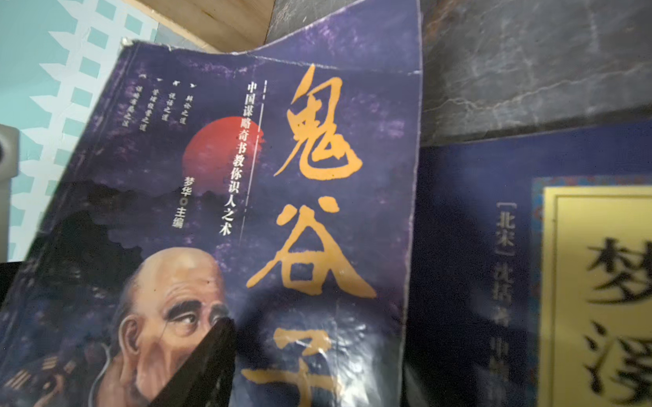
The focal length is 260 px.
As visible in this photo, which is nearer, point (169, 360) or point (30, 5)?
point (169, 360)

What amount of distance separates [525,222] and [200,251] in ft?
0.369

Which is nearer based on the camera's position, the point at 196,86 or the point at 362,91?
the point at 362,91

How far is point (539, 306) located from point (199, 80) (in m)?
0.159

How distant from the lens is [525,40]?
0.094m

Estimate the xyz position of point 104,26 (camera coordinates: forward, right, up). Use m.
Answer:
(0.494, -0.463, 0.347)

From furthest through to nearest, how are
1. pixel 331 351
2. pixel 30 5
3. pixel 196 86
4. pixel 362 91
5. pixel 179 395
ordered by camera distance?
pixel 30 5, pixel 196 86, pixel 362 91, pixel 331 351, pixel 179 395

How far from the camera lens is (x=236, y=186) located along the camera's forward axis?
113mm

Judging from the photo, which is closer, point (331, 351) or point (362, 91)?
point (331, 351)

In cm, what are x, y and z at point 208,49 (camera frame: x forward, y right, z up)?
(18.0, -8.6, 10.5)

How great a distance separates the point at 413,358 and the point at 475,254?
34 millimetres

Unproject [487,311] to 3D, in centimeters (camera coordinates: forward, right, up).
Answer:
(8.0, 4.6, -2.9)

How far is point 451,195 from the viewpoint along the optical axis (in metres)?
0.091

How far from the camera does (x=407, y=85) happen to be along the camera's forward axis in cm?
10.0

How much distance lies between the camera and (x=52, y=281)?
100mm

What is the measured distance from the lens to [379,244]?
87mm

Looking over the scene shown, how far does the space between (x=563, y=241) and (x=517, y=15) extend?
0.256ft

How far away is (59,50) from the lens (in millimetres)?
454

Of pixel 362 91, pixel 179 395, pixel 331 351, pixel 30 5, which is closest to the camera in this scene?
pixel 179 395

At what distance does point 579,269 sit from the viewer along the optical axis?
0.068 metres

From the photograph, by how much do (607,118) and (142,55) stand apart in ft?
0.641

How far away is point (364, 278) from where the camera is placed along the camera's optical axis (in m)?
0.086

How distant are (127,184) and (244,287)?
7.2 centimetres
